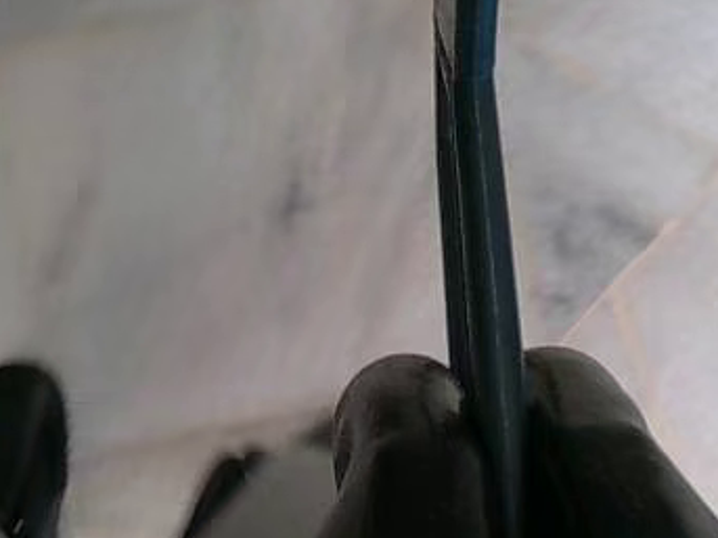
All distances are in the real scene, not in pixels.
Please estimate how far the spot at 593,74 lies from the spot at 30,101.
41.4 cm

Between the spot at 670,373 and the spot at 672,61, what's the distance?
23.0 cm

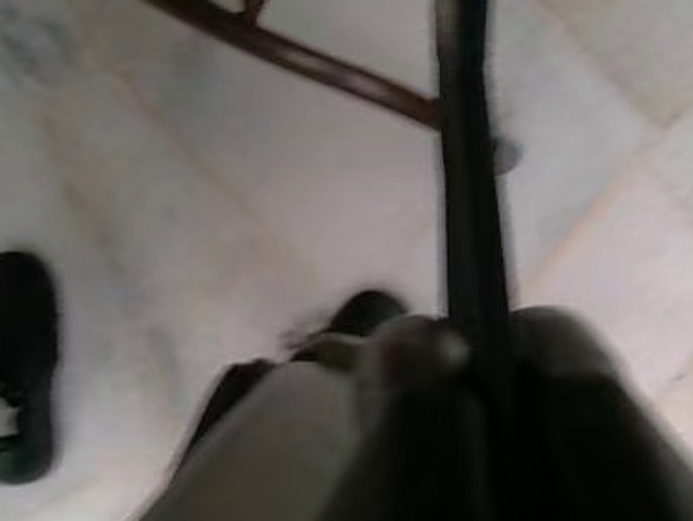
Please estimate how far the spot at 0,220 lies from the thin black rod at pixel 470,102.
62.3 cm

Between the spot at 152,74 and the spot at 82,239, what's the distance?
14.7 cm

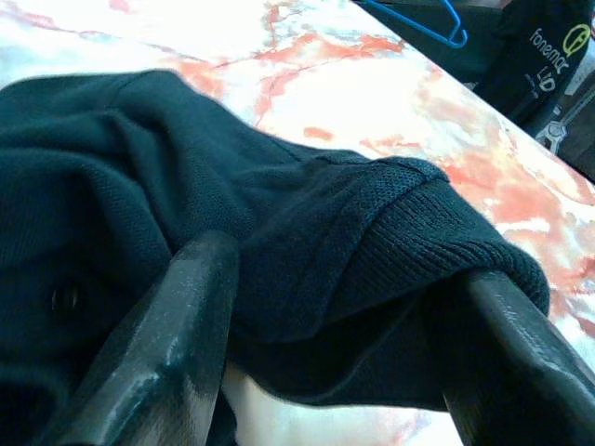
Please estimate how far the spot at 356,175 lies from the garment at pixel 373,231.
2.0 cm

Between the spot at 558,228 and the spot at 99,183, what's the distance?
32.1 cm

